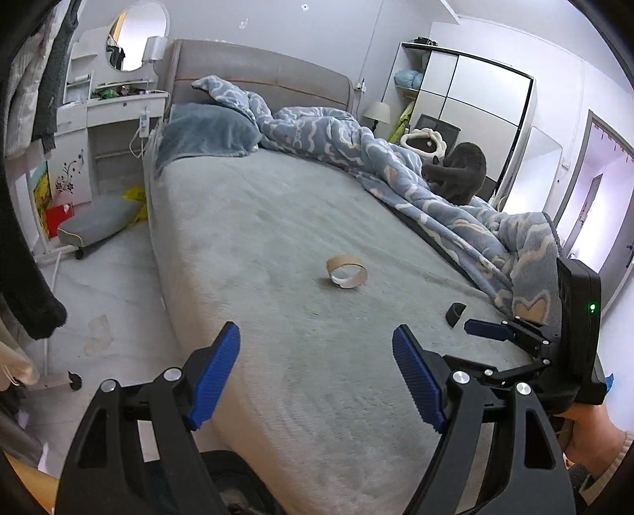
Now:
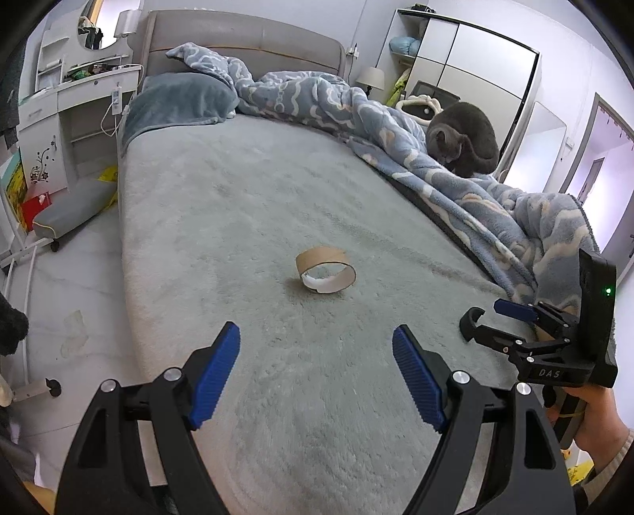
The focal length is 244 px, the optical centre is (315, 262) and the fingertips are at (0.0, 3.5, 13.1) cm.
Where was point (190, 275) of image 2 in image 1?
[247, 272]
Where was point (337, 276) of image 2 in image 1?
[353, 277]
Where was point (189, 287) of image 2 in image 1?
[247, 281]
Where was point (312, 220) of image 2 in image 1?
[334, 240]
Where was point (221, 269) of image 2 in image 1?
[271, 269]
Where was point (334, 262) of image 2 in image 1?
[353, 264]
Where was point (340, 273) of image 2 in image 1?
[356, 275]
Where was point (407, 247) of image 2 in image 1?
[407, 261]
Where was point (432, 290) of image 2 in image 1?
[426, 291]
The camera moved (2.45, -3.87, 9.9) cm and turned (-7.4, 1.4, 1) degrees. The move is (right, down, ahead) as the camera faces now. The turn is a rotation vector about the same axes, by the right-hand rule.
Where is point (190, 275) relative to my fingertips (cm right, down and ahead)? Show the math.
Same point in image 1: (247, 272)
Lens distortion: too large to triangulate
Depth ≈ 22.0 cm
Right of the camera ≈ -12.4 cm
Down from the camera ≈ 1.2 cm
Offset = (right, down, depth) − fingertips = (-12.4, 1.2, 22.0) − (0.0, 3.5, 13.1) = (-12.4, -2.3, 8.9) cm
Would closing now pinch that exact spot? no
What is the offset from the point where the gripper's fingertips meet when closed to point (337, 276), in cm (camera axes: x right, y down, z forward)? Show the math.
Same point in image 1: (353, 277)
Lens distortion: small
Without the rotation = (353, 277) rotated by (7.4, -1.4, -1) degrees = (347, 245)
Parallax in y = 245 − 276 = -31 px
Pixels from centre = 245 − 262 = -17 px
Depth = (focal length × move down − pixels from centre × move ahead) ÷ parallax = (244 × (-3.87) − (-17) × 9.9) ÷ (-31) = (-944.28 − (-168.3)) ÷ (-31) = -775.98 ÷ (-31) = 25.0 cm
Right of the camera = (x − centre x) × depth ÷ focal length = (337 − 315) × 25.0 ÷ 244 = 2.3 cm
Down from the camera = (y − centre y) × depth ÷ focal length = (276 − 262) × 25.0 ÷ 244 = 1.4 cm
Offset = (right, down, depth) − fingertips = (2.3, 1.4, 25.0) − (0.0, 3.5, 13.1) = (2.3, -2.1, 11.9) cm
Would closing now pinch that exact spot? no
